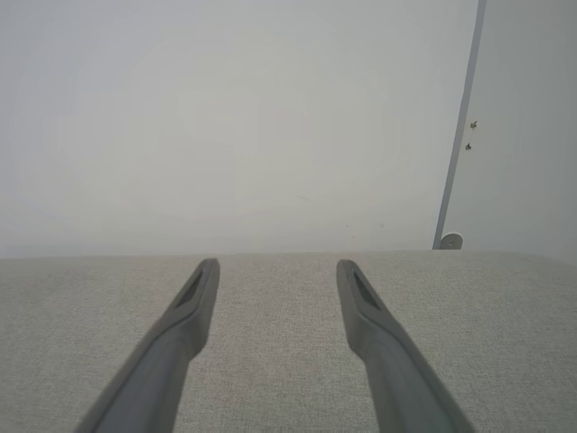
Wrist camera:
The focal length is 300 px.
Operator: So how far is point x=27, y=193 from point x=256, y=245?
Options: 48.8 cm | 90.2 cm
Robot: 48.8 cm
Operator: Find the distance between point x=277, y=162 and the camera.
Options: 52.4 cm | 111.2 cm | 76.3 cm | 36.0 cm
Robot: 52.4 cm
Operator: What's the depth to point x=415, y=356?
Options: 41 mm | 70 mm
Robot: 70 mm
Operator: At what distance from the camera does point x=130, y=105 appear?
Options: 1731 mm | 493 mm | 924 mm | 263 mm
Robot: 493 mm
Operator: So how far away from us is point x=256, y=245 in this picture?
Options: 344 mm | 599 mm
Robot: 599 mm
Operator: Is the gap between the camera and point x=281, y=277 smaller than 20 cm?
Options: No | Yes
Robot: No
